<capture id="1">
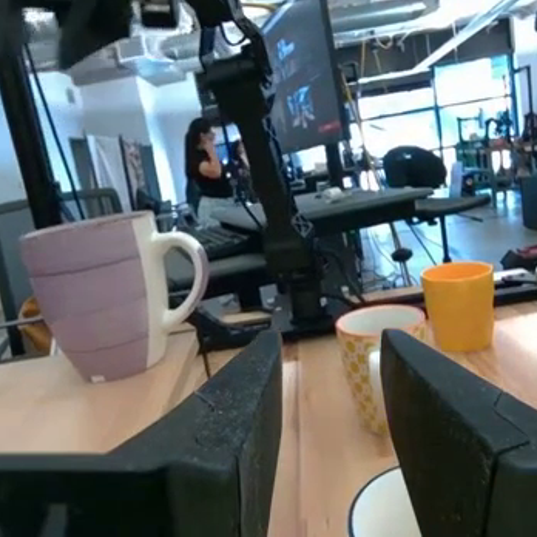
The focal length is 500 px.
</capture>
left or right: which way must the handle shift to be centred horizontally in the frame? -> right
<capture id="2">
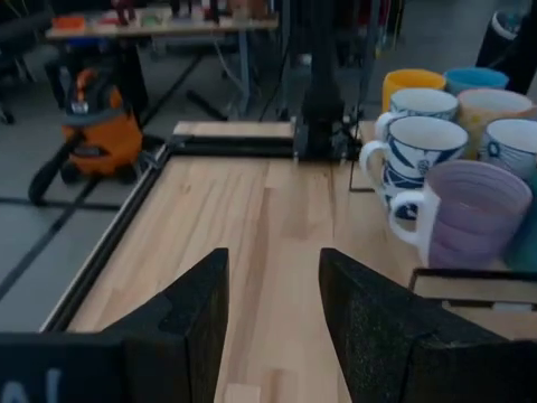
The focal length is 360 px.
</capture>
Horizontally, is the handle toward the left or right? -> right
